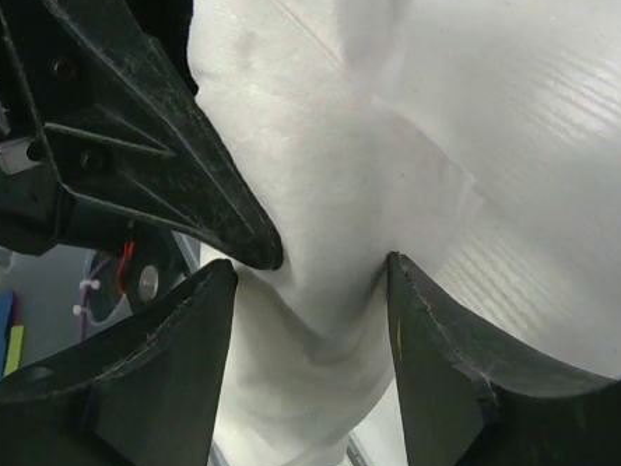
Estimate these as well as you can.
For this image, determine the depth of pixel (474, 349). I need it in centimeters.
I'd estimate 8.4 cm.
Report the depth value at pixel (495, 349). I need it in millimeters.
Its depth is about 84 mm.
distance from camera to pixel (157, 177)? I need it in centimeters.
Approximately 15.7 cm.
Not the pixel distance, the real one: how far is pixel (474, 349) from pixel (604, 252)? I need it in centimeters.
Best guess: 15.3 cm.
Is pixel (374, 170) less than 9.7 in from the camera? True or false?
True
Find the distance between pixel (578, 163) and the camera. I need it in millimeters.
Estimated at 221 mm.
